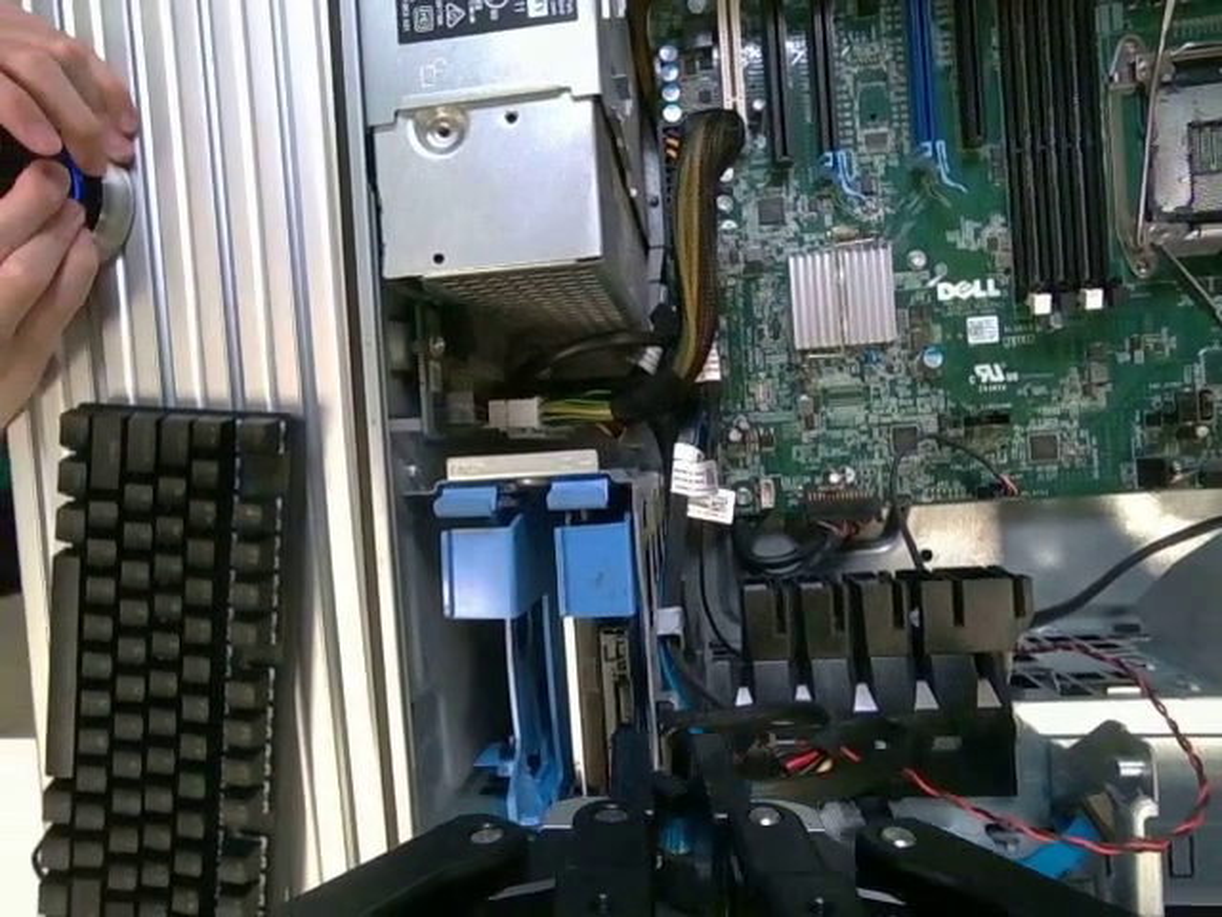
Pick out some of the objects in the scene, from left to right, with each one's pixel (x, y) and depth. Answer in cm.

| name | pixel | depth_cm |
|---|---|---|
| black keyboard | [172, 585] | 36.5 |
| silver power supply | [510, 172] | 20.1 |
| black cable bundle | [713, 140] | 25.6 |
| black memory slot | [774, 33] | 32.2 |
| black cable bundle | [808, 554] | 31.9 |
| black memory slot | [823, 50] | 32.0 |
| silver heat sink | [844, 295] | 31.9 |
| black memory slot | [969, 73] | 31.4 |
| black memory slot | [1024, 249] | 31.4 |
| black memory slot | [1049, 65] | 31.2 |
| black memory slot | [1075, 170] | 31.1 |
| black memory slot | [1096, 255] | 30.8 |
| green motherboard | [1119, 396] | 31.3 |

